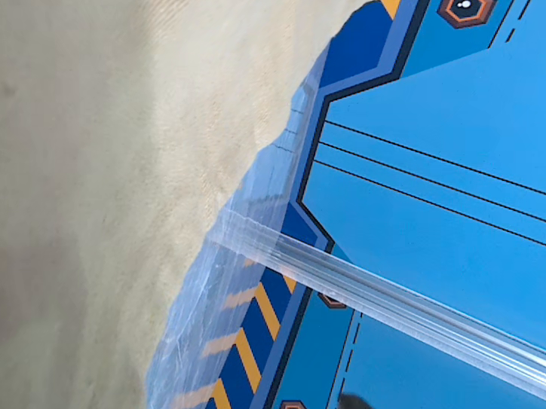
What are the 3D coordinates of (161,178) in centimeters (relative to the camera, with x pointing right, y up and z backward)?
(-3.3, 0.7, -14.9)

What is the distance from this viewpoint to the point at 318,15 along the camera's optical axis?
0.897ft

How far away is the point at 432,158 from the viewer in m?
0.709

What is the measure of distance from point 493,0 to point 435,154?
0.196 meters

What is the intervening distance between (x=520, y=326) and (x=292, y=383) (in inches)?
12.71

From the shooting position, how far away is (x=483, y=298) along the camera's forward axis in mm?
856

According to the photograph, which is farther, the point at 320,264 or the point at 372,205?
the point at 320,264

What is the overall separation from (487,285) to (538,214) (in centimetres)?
14.7

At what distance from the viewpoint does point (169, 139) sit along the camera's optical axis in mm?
146

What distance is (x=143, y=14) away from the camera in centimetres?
11.0

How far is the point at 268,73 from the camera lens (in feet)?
0.749

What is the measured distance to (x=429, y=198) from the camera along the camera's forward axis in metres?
0.757

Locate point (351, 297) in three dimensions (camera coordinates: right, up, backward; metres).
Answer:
(0.105, -0.130, -0.891)

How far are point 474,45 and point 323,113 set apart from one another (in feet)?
0.599

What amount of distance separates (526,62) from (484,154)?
0.121 m

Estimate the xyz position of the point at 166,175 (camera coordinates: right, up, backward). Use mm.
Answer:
(-32, 8, -152)

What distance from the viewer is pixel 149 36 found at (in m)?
0.115

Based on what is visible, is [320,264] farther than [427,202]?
Yes

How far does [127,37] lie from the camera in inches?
4.16

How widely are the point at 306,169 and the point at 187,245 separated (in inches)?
23.96

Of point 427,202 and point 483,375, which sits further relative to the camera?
point 483,375
